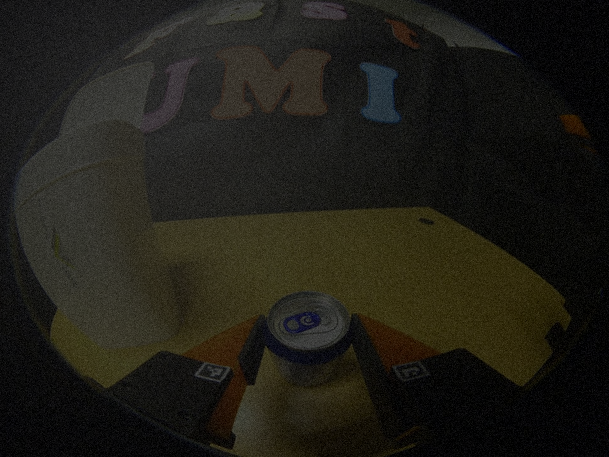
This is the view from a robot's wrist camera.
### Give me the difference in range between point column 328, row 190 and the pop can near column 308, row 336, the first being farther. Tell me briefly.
51.4 cm more distance.

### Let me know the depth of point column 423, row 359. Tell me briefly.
Close to 6.3 cm.

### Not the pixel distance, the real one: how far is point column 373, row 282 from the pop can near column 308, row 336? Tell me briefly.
Around 24.8 cm.

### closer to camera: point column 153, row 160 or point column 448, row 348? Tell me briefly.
It looks like point column 448, row 348 is nearer.

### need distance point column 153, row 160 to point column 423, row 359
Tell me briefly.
Around 72.8 cm, point to point.

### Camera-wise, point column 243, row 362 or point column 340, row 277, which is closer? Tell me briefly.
Point column 243, row 362, by the look of it.

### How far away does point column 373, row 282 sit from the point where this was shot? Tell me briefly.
It's roughly 32.6 cm from the lens.

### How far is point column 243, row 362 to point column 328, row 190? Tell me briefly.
59.7 cm or so.

